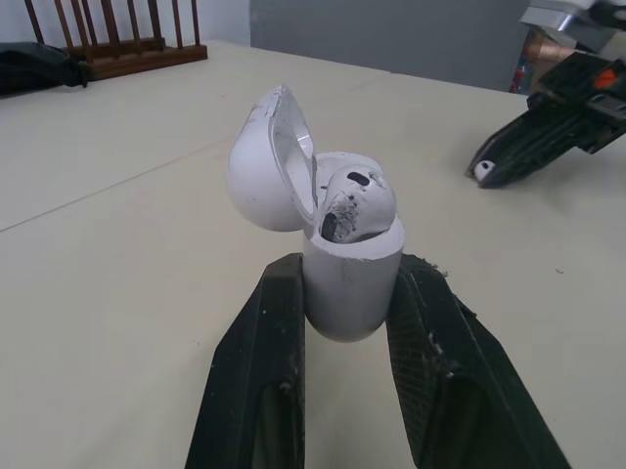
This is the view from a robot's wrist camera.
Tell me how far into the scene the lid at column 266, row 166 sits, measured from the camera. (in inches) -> 2.7 inches
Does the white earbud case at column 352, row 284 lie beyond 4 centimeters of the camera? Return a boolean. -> true
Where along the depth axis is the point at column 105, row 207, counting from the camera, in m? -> 0.241 meters
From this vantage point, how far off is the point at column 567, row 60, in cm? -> 24.5 centimeters
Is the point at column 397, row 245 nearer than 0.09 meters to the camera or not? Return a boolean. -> true
